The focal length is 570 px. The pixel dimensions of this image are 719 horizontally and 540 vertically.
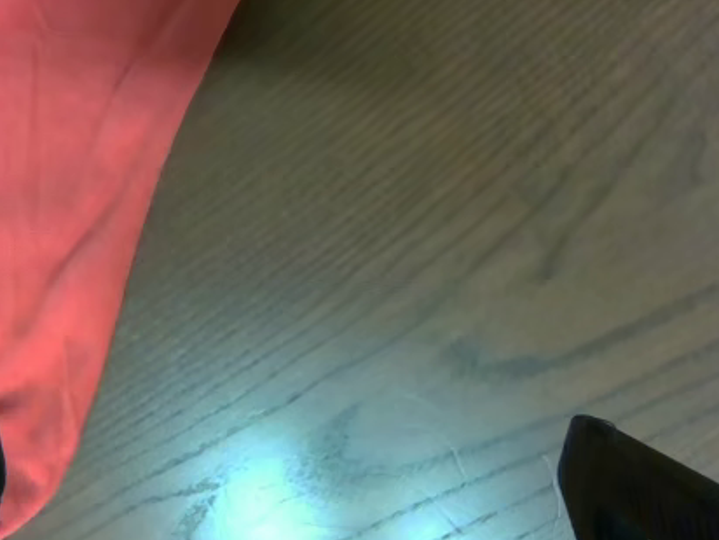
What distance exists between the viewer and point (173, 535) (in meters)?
0.25

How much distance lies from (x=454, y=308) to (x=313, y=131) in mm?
99

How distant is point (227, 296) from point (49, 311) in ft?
0.26

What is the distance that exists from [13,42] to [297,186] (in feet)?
0.45

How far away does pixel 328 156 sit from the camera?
245 millimetres

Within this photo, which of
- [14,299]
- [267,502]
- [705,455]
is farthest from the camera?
[705,455]

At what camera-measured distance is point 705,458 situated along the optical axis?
0.922ft

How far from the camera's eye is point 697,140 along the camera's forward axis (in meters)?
0.27

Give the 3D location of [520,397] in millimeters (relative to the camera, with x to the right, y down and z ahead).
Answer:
(71, 57, 267)

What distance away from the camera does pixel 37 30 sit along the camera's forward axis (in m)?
0.22

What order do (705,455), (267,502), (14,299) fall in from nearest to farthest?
1. (14,299)
2. (267,502)
3. (705,455)

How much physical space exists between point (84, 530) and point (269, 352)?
0.12 meters

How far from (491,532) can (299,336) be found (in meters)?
0.13

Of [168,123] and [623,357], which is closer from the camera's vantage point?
[168,123]

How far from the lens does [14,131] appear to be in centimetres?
22.5

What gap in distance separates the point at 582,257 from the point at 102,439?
0.752 feet

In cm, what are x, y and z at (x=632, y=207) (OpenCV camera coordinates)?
(11.7, -2.8, 26.4)

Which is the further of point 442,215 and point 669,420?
point 669,420

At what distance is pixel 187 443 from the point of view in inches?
9.85

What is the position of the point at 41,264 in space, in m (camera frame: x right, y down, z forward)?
(-0.140, -0.002, 0.231)

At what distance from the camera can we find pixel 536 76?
0.25m

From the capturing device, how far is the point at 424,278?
256mm
